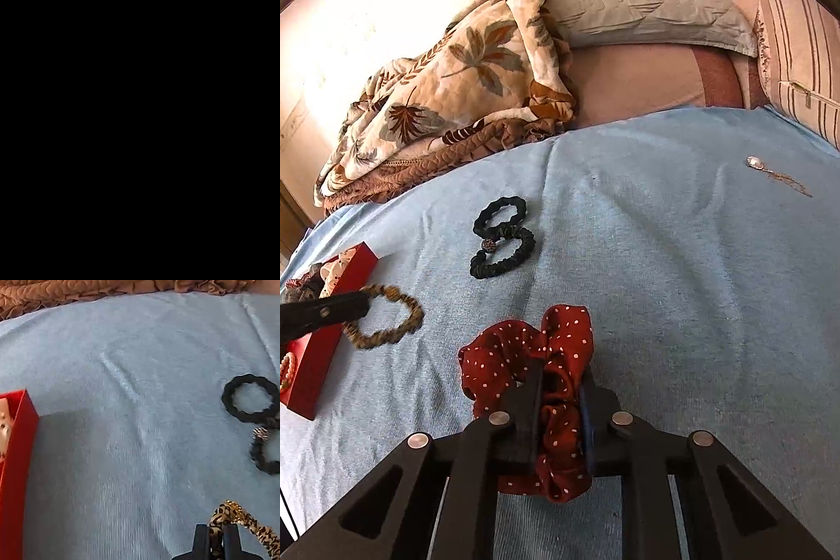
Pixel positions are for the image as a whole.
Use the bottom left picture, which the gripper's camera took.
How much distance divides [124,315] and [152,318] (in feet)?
0.133

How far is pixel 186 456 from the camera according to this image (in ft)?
0.678

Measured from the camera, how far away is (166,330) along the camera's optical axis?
318mm

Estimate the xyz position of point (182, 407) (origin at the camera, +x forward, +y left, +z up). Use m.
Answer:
(0.237, -0.037, 0.011)

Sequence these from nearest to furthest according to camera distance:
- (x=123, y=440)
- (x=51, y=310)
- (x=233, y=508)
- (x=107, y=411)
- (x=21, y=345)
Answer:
(x=233, y=508)
(x=123, y=440)
(x=107, y=411)
(x=21, y=345)
(x=51, y=310)

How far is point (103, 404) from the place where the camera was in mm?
249

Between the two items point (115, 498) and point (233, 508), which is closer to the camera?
point (233, 508)

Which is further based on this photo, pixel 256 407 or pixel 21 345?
pixel 21 345

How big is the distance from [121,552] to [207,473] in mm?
86

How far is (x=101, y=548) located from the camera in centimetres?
16.8

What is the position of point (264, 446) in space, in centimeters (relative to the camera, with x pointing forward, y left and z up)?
(20.5, -10.2, -2.1)

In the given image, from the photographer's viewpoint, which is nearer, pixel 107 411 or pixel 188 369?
pixel 107 411

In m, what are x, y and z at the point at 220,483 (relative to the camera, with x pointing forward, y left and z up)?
(0.189, -0.059, -0.047)

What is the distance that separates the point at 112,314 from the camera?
1.175 ft

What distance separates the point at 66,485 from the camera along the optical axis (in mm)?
202

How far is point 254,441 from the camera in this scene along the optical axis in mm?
204

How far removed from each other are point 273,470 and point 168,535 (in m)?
0.095

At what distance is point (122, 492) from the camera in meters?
0.193

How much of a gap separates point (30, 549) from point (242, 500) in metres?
0.163

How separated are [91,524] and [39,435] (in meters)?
0.099

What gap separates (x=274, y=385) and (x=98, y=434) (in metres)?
0.169

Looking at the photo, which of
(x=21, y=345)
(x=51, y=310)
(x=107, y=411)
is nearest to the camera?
(x=107, y=411)

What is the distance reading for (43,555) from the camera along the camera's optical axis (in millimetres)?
168
